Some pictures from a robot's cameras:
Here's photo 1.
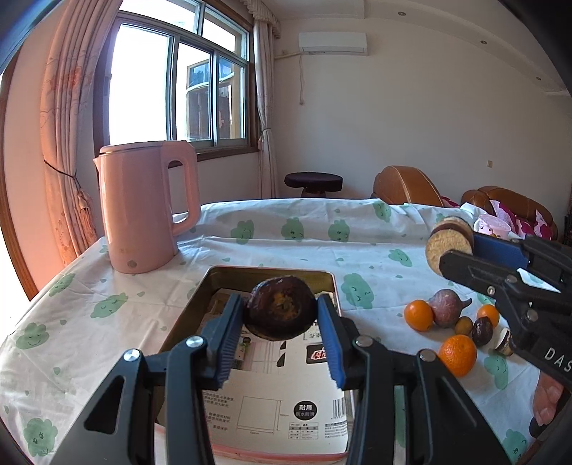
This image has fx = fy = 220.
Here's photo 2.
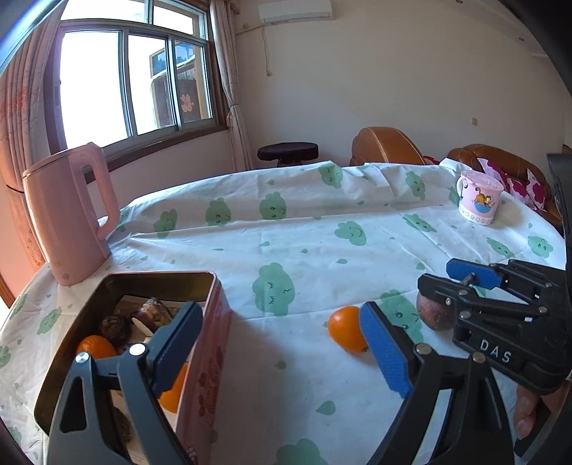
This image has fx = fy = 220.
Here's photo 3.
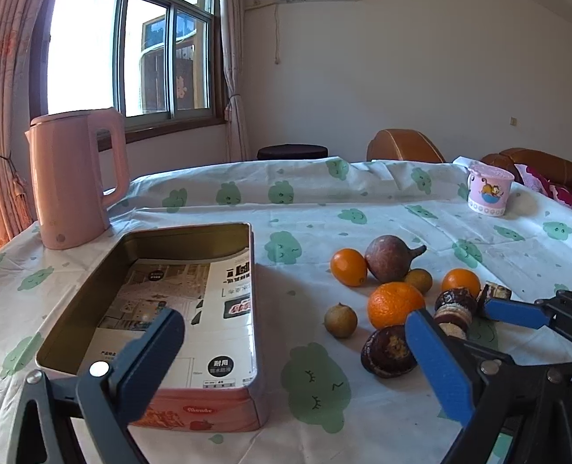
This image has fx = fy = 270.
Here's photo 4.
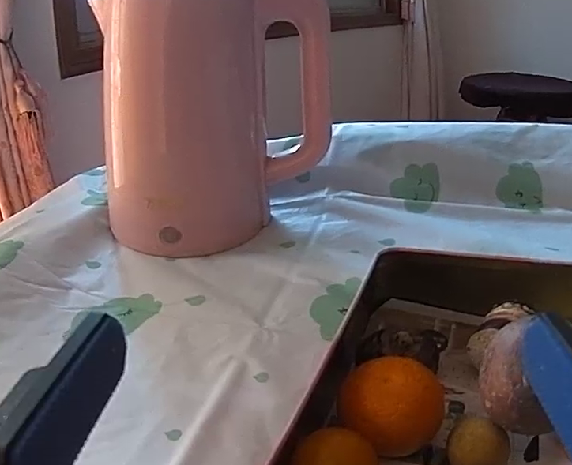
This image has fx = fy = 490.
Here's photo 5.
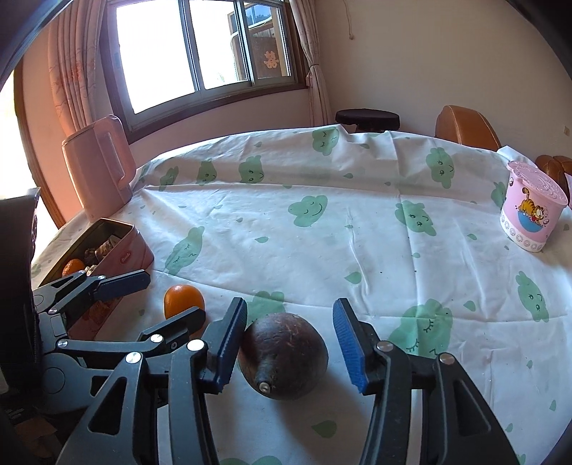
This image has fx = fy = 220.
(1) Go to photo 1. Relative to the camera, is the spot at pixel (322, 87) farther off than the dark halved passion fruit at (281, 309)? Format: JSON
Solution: {"answer": true}
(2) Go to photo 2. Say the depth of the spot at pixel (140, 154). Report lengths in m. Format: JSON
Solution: {"answer_m": 1.059}
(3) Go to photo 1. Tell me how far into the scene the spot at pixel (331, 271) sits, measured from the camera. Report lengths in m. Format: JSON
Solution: {"answer_m": 0.321}
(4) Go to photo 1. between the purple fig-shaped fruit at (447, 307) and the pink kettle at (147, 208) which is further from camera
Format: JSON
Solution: {"answer": "pink kettle"}
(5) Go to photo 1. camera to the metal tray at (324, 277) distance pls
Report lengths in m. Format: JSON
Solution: {"answer_m": 0.250}
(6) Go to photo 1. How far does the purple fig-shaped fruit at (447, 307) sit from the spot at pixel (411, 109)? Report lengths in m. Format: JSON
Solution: {"answer_m": 2.612}
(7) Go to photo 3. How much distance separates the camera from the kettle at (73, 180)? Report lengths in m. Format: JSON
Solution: {"answer_m": 0.316}
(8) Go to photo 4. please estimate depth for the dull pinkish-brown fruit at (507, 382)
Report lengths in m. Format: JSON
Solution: {"answer_m": 0.160}
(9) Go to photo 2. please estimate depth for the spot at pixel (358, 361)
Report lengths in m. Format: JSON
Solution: {"answer_m": 0.145}
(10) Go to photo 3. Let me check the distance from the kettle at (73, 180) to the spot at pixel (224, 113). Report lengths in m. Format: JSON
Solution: {"answer_m": 2.168}
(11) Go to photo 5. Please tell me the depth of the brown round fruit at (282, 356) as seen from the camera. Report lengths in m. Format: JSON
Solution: {"answer_m": 0.086}
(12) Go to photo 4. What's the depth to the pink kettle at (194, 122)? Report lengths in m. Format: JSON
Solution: {"answer_m": 0.342}
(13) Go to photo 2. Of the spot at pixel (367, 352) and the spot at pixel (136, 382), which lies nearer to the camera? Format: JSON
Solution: {"answer": "spot at pixel (136, 382)"}
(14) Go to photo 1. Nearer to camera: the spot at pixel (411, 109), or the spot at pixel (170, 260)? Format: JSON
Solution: {"answer": "spot at pixel (170, 260)"}
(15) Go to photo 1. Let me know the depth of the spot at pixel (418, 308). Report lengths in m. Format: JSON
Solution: {"answer_m": 0.206}
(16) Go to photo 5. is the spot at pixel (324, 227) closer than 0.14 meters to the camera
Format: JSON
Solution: {"answer": false}
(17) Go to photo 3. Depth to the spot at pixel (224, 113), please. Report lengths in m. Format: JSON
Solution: {"answer_m": 2.226}
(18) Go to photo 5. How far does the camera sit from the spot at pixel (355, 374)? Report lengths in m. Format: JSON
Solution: {"answer_m": 0.072}
